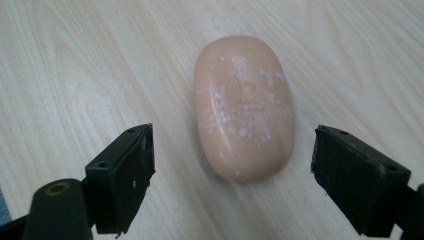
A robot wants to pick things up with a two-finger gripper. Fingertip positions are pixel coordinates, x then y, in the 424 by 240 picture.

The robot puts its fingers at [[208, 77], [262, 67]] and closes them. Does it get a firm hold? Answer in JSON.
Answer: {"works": false, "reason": "too_narrow"}

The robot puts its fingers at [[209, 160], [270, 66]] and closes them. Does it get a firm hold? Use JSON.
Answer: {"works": false, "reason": "too_narrow"}

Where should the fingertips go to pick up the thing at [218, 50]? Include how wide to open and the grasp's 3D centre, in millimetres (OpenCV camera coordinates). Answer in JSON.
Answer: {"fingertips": [[179, 116], [300, 100]], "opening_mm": 81, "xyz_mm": [19, -7, 143]}

